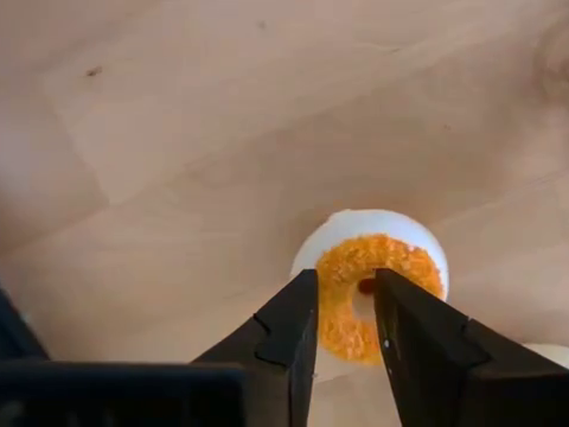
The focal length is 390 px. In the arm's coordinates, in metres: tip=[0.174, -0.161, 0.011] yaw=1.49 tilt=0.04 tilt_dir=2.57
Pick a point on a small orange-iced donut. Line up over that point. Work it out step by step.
Small orange-iced donut: pixel (372, 291)
Spot straight below the gripper: (333, 282)
Error right in the image ≈ 0.007 m
Error up in the image ≈ 0.009 m (measured in the arm's xy plane; from this camera angle, the point appears below the landing spot)
Image right, in the arm's axes = (cos(yaw), sin(yaw)) = (cos(1.49), sin(1.49)) = (0.081, 0.997)
Image up, in the arm's axes = (-sin(yaw), cos(yaw)) = (-0.997, 0.081)
Move = error right * image right + error up * image up = 0.007 * (0.081, 0.997) + 0.009 * (-0.997, 0.081) = (-0.008, 0.008) m
Goal = tip + move = (0.174, -0.161) + (-0.008, 0.008) = (0.166, -0.153) m
Length of the move = sqrt((-0.008)^2 + 0.008^2) = 0.011 m
Lined up already (within 0.02 m)? 0.011 < 0.02, so yes
